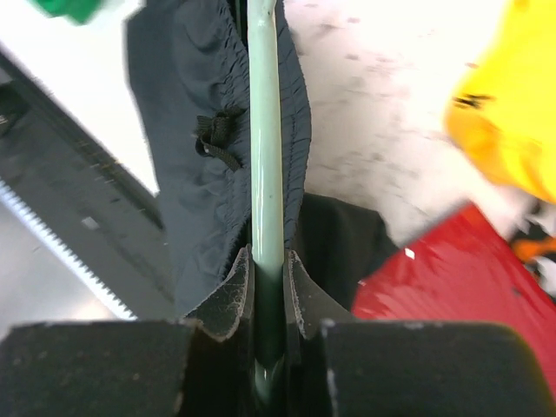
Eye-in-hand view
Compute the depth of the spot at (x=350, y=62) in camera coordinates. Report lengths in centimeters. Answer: About 42.1 centimetres
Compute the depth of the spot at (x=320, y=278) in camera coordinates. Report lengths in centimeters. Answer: About 39.4 centimetres
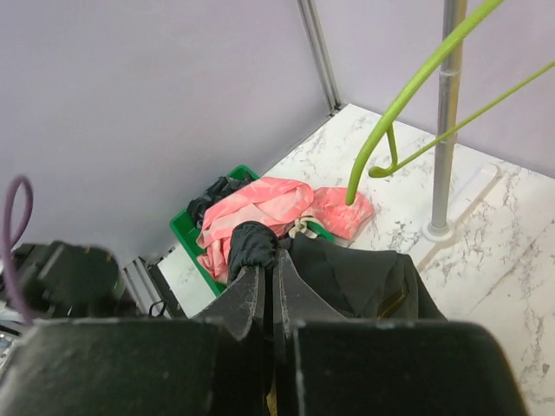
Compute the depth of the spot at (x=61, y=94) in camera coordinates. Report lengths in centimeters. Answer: About 63.2 centimetres
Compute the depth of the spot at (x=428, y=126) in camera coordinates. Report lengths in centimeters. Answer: About 81.2 centimetres
